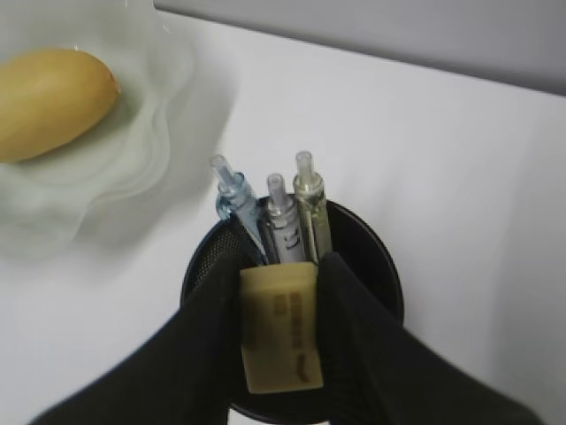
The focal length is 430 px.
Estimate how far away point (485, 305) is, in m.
0.23
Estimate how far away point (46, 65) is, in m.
0.27
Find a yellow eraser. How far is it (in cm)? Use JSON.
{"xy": [279, 353], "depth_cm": 10.5}
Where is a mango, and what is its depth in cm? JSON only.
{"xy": [57, 92], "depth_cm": 27.0}
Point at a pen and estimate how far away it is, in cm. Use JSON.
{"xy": [309, 195], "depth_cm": 15.2}
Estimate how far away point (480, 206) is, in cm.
24.7
